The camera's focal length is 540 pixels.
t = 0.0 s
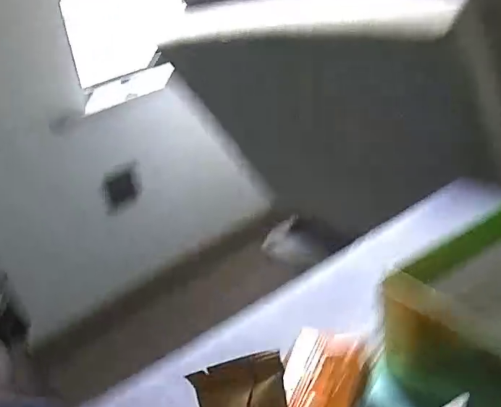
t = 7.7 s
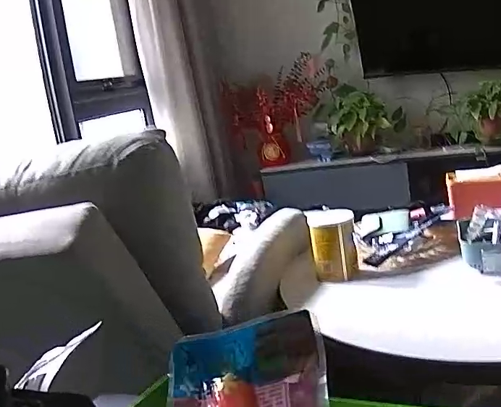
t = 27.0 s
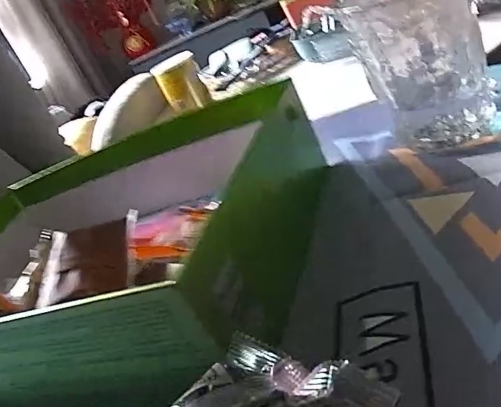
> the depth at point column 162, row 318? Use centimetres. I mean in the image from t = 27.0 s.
18.3 centimeters
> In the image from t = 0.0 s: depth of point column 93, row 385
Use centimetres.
110.5 centimeters
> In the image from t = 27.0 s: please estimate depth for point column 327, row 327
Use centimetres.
22.9 centimeters
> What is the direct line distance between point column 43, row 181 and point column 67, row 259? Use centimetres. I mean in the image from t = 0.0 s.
19.5 centimeters
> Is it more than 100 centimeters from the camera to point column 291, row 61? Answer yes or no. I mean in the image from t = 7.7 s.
Yes
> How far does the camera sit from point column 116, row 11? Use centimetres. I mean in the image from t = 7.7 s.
242.0 centimeters
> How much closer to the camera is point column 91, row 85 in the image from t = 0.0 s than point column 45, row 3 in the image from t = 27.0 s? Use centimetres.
113.4 centimeters
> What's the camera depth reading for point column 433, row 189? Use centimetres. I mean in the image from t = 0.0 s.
75.4 centimeters
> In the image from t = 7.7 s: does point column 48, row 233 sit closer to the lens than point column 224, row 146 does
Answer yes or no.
Yes
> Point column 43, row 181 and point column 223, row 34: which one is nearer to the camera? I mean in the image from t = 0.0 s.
Point column 223, row 34
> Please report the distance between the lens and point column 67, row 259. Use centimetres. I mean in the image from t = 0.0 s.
120.0 centimeters
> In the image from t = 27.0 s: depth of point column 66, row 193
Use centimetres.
43.9 centimeters
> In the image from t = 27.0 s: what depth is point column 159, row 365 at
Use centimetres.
19.8 centimeters
